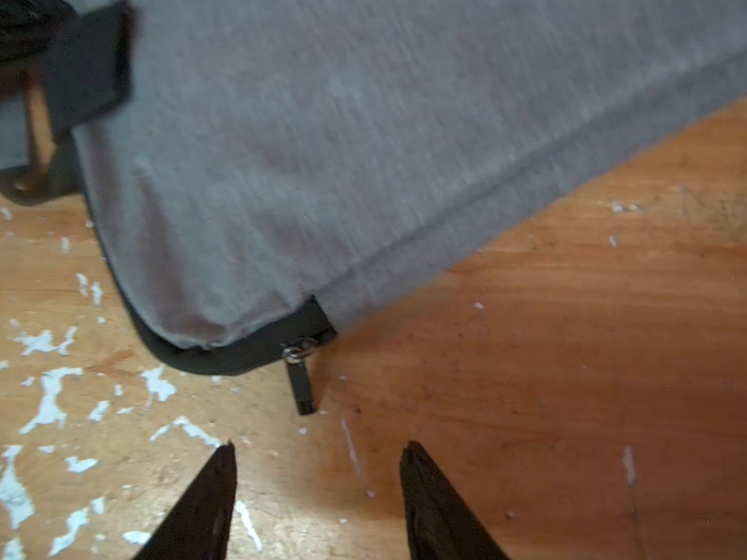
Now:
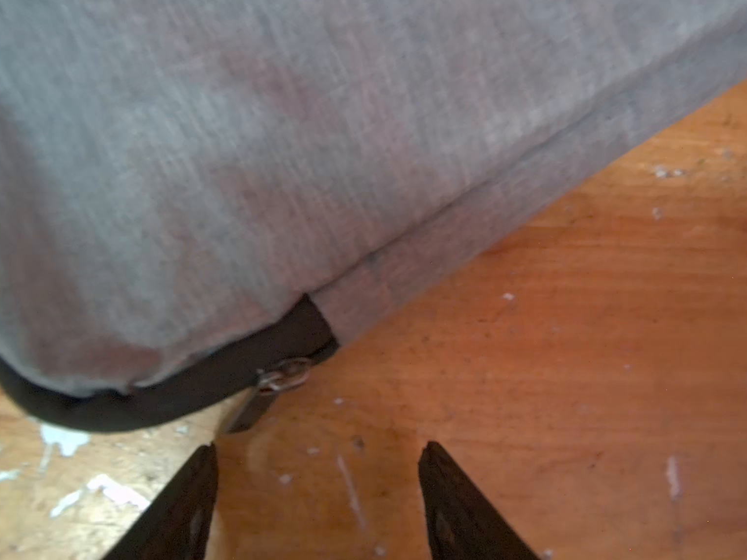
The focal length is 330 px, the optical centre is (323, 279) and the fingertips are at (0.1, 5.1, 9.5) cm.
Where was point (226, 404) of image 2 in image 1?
[263, 371]
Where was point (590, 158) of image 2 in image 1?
[525, 203]
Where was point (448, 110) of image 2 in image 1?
[404, 176]
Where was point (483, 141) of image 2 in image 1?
[430, 195]
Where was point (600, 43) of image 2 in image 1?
[516, 126]
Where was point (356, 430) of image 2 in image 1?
[355, 400]
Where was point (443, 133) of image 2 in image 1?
[401, 191]
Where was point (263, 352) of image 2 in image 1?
[285, 332]
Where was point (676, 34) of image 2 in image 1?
[580, 115]
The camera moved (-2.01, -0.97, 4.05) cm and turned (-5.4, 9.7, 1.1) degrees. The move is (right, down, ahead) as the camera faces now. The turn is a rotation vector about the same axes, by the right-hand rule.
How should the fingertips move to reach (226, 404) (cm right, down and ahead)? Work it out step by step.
Same point in image 1: (263, 371)
Lens distortion: small
Without the rotation = (263, 371) rotated by (5.4, -9.7, -1.1) degrees = (206, 343)
Shift in y = 343 − 404 = -61 px
Pixels from centre = 343 − 279 = 64 px
Depth = (focal length × move down − pixels from centre × move ahead) / shift = (330 × (-0.97) − 64 × 4.05) / (-61) = (-320.1 − 259.2) / (-61) = -579.3 / (-61) = 9.5 cm
Right of the camera ≈ -2.8 cm
Down from the camera ≈ 3.4 cm
From the fingertips = (right, down, depth) − fingertips = (-2.8, 3.4, 9.5) − (0.1, 5.1, 9.5) = (-2.9, -1.7, 0.0) cm
Between the fingers? maybe
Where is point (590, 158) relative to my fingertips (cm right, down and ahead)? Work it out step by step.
Same point in image 1: (525, 203)
Lens distortion: small
Without the rotation = (525, 203) rotated by (5.4, -9.7, -1.1) degrees = (457, 174)
Shift in x = 457 − 590 = -133 px
Pixels from centre = 457 − 323 = 134 px
Depth = (focal length × move right − pixels from centre × move ahead) / shift = (330 × (-2.01) − 134 × 4.05) / (-133) = (-663.3 − 542.7) / (-133) = -1206 / (-133) = 9.1 cm
Right of the camera ≈ 7.4 cm
Down from the camera ≈ -3.1 cm
From the fingertips = (right, down, depth) − fingertips = (7.4, -3.1, 9.1) − (0.1, 5.1, 9.5) = (7.3, -8.2, -0.4) cm
Between the fingers? no
